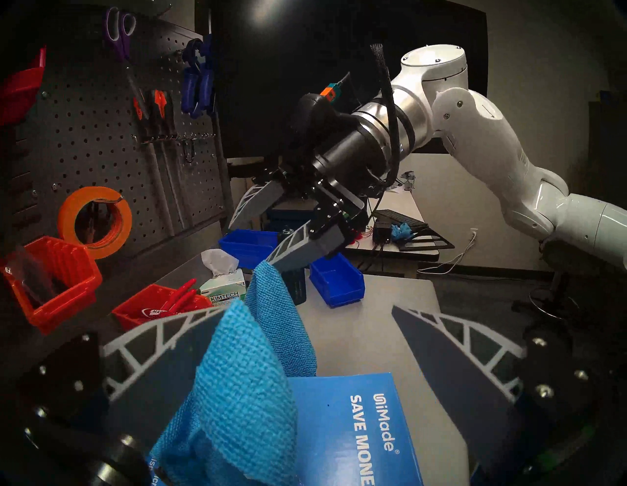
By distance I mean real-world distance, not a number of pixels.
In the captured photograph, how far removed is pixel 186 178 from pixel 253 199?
0.401 m

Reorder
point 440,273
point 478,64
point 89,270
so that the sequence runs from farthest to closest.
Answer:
point 440,273
point 478,64
point 89,270

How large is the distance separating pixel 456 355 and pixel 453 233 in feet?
8.480

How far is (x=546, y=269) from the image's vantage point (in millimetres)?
2145

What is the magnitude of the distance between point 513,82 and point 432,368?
2.659 metres

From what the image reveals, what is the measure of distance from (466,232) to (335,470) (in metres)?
2.615

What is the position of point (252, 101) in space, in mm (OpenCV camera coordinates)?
(-125, -294, 463)

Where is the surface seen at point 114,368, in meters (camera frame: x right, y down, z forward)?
(-0.055, 0.034, 0.055)

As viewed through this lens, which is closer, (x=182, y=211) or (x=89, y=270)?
(x=89, y=270)

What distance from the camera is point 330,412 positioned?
0.147m

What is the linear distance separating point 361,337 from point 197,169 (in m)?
0.582

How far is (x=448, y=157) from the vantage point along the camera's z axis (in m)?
2.025

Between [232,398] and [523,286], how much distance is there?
9.862 feet

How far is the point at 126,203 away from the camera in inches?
14.17

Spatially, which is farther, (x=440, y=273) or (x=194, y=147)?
(x=440, y=273)

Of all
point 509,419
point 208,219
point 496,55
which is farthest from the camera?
point 496,55

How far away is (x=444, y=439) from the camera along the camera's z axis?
0.303 m

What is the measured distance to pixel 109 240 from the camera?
1.138 ft

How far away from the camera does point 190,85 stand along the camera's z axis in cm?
46.7

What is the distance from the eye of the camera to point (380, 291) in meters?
0.682

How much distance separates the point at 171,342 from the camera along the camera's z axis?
6.8cm

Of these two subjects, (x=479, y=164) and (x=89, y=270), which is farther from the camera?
(x=479, y=164)

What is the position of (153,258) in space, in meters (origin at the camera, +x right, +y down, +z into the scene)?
(-0.354, 0.032, 0.497)
